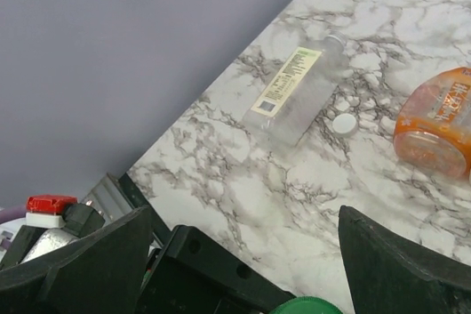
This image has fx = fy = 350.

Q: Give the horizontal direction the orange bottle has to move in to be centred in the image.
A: left
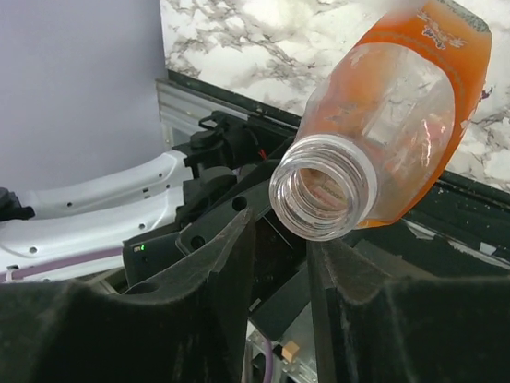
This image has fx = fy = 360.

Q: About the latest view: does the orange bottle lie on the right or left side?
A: right
